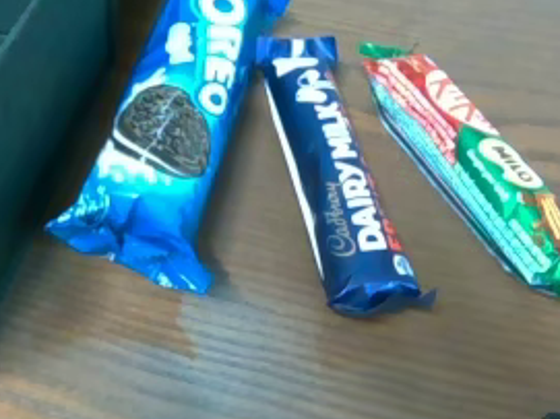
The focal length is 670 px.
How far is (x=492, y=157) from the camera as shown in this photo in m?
0.282

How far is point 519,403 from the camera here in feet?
0.794

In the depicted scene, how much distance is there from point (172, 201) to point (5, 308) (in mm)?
72

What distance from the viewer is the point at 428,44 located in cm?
36.9

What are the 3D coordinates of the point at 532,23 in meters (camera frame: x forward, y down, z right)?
(0.397, -0.104, 0.139)

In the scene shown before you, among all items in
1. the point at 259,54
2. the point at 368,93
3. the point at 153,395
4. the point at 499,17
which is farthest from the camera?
the point at 499,17

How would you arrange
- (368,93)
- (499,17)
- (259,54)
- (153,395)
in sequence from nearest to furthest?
1. (153,395)
2. (259,54)
3. (368,93)
4. (499,17)

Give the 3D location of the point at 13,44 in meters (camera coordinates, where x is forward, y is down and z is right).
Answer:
(0.198, -0.051, -0.082)

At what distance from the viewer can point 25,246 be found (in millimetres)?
243

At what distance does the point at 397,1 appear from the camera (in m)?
0.391

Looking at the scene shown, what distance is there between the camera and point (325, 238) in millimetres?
254

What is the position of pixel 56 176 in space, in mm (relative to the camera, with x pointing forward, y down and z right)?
(268, -14, -92)

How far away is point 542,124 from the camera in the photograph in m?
0.341

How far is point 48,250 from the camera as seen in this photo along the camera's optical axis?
24.4 cm

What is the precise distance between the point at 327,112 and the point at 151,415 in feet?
0.461

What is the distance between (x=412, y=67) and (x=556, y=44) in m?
0.123

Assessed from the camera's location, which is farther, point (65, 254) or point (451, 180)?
point (451, 180)

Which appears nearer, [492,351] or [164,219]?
[164,219]

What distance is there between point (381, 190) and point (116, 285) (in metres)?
0.121

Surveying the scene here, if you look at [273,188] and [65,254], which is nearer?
[65,254]

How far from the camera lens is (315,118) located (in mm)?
281

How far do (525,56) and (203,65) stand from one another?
19.4 cm

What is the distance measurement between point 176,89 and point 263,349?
0.336 feet
